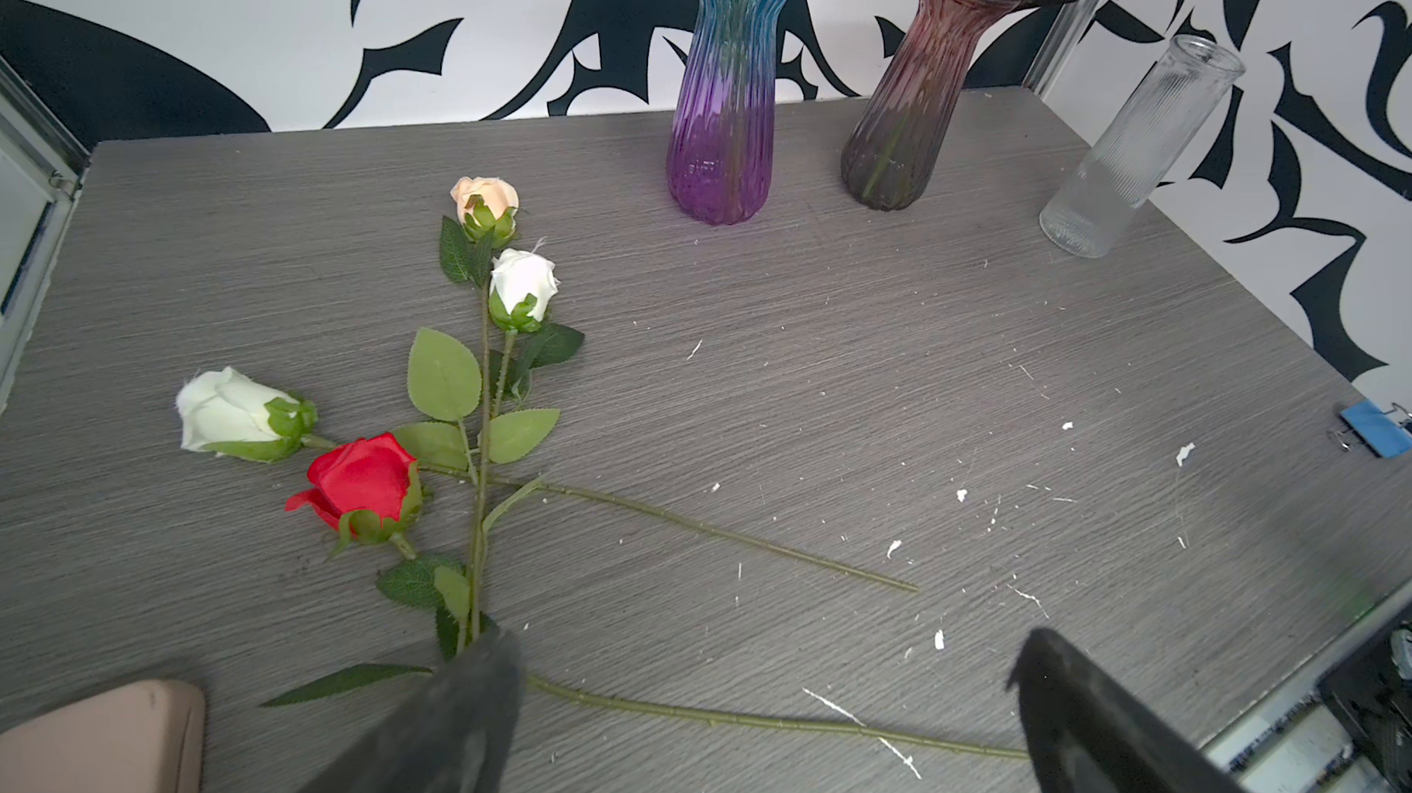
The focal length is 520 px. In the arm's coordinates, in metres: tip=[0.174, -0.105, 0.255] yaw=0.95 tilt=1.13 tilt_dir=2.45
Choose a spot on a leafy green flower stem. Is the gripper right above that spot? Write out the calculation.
Leafy green flower stem: at (539, 682)
Where the gripper would land: (690, 756)
Gap right in the picture ≈ -0.088 m
Gap up in the picture ≈ 0.032 m
Picture right, in the arm's axes = (cos(yaw), sin(yaw)) = (cos(0.95), sin(0.95)) = (0.582, 0.813)
Picture up, in the arm's axes = (-sin(yaw), cos(yaw)) = (-0.813, 0.582)
Move = gap right · picture right + gap up · picture up = -0.088 · (0.582, 0.813) + 0.032 · (-0.813, 0.582) = (-0.077, -0.053) m
New position = tip + move = (0.174, -0.105) + (-0.077, -0.053) = (0.097, -0.158) m
Length of the move = √((-0.077)² + (-0.053)²) = 0.093 m
Lined up (within 0.02 m)? 0.093 ≥ 0.02, so no
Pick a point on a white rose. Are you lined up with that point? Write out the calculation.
White rose: at (524, 279)
Where the gripper would land: (690, 756)
Gap right in the picture ≈ -0.153 m
Gap up in the picture ≈ 0.281 m
Picture right, in the arm's axes = (cos(yaw), sin(yaw)) = (cos(0.95), sin(0.95)) = (0.582, 0.813)
Picture up, in the arm's axes = (-sin(yaw), cos(yaw)) = (-0.813, 0.582)
Move = gap right · picture right + gap up · picture up = -0.153 · (0.582, 0.813) + 0.281 · (-0.813, 0.582) = (-0.317, 0.039) m
New position = tip + move = (0.174, -0.105) + (-0.317, 0.039) = (-0.143, -0.066) m
Length of the move = √((-0.317)² + 0.039²) = 0.319 m
Lined up (within 0.02 m)? 0.319 ≥ 0.02, so no
